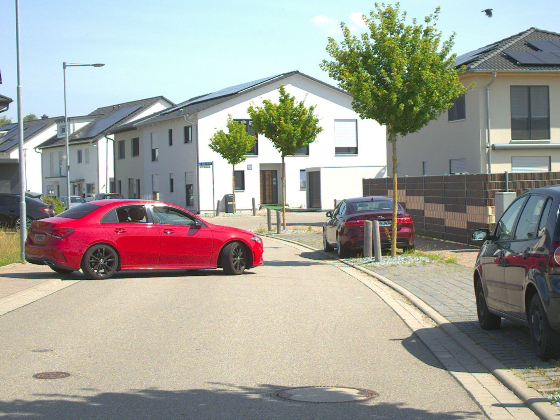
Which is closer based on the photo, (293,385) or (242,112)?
(293,385)

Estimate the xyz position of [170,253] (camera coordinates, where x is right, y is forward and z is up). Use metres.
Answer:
(-1.96, 21.62, -0.78)

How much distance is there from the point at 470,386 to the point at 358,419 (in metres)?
1.60

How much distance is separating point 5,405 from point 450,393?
128 inches

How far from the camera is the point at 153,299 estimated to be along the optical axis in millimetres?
16953

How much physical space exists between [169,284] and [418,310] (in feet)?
18.7

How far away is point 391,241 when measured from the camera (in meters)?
25.3

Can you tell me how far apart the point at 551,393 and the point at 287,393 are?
192cm

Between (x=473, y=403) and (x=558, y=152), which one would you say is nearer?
(x=473, y=403)

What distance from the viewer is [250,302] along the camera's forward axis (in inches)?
652

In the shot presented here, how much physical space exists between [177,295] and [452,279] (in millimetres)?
5083

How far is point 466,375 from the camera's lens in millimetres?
9880

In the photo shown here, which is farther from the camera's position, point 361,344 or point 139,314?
point 139,314

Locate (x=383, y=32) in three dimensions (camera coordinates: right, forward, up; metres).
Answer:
(2.23, 25.92, 3.82)

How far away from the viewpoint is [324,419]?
785 centimetres

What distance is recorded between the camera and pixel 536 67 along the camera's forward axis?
45770mm

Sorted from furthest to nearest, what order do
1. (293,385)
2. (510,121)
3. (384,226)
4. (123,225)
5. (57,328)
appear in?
(510,121)
(384,226)
(123,225)
(57,328)
(293,385)

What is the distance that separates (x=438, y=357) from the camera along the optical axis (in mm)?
10858

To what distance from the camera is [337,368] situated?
10130 mm

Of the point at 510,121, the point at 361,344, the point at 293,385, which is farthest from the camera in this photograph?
the point at 510,121

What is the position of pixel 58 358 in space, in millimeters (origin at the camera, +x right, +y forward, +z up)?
(-1968, 10681, -1315)

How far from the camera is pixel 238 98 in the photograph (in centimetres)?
7198

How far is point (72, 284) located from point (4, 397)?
1119 cm
